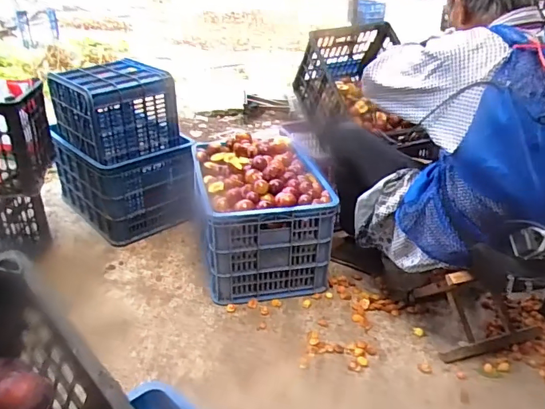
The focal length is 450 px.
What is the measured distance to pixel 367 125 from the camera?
5.684 ft

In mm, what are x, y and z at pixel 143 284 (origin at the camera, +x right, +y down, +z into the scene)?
(-408, 254, 1406)

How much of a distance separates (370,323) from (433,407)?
28.8cm

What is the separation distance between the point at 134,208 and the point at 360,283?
0.884 meters

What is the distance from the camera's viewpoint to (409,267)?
1167 mm

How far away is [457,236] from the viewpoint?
1050 mm

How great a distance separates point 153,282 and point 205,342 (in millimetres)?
329

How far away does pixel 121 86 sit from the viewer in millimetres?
1560

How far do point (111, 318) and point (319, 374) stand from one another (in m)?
0.578

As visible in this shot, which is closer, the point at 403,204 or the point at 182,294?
the point at 403,204

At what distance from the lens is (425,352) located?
118.8 centimetres

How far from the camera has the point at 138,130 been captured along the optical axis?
163.5cm

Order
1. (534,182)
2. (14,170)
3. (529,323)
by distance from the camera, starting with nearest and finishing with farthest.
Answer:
(534,182)
(529,323)
(14,170)

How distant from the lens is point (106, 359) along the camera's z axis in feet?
3.597

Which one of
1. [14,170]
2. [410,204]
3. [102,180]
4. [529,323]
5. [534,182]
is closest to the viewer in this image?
[534,182]

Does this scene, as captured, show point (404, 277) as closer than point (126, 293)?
No

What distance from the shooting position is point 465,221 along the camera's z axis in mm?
1028

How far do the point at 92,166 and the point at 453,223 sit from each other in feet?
4.045

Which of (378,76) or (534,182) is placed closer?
(534,182)

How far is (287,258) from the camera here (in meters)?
1.317

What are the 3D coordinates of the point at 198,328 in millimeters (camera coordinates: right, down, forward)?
(-204, 343, 1240)

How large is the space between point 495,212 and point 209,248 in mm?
730

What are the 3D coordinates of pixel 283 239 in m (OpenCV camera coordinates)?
(0.030, 0.100, 1.285)
